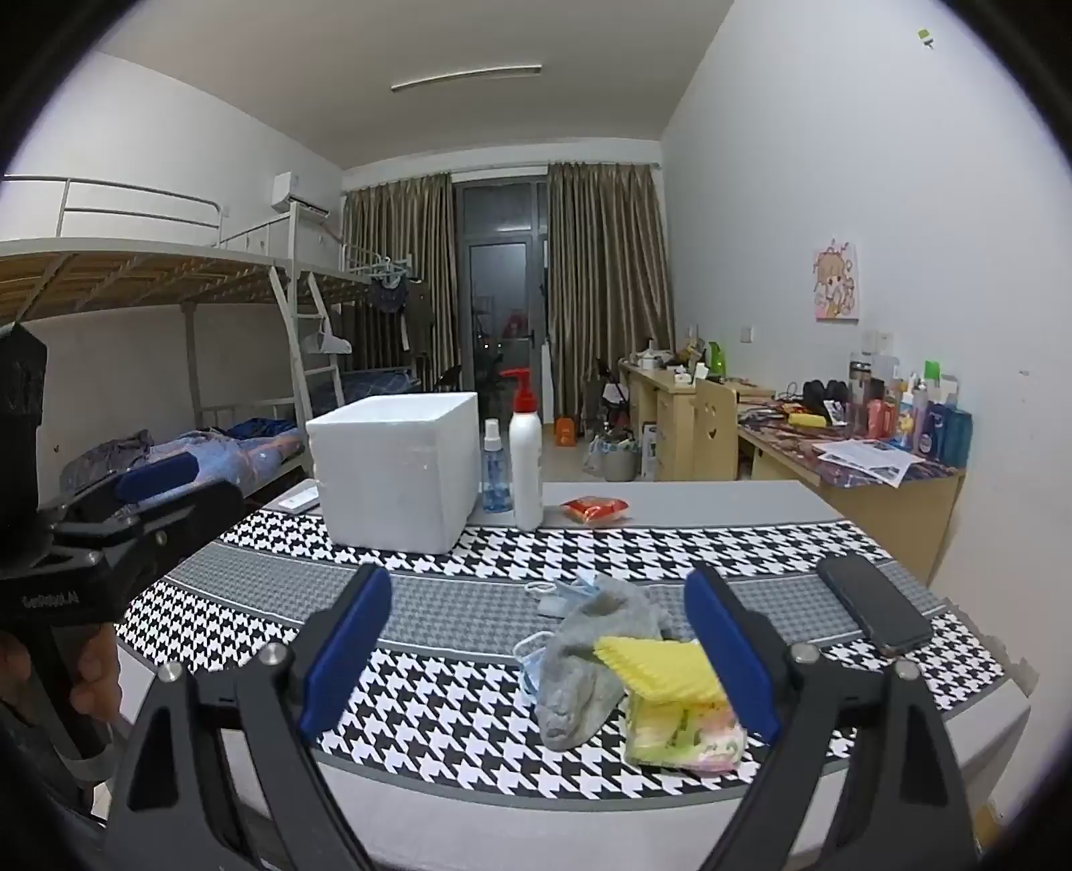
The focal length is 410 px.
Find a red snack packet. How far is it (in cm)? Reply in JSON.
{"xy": [586, 509], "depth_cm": 52.7}
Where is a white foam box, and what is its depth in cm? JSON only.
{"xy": [396, 463], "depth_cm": 42.7}
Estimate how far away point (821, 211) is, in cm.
114.8
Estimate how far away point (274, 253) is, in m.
2.658
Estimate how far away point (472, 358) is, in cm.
411.4
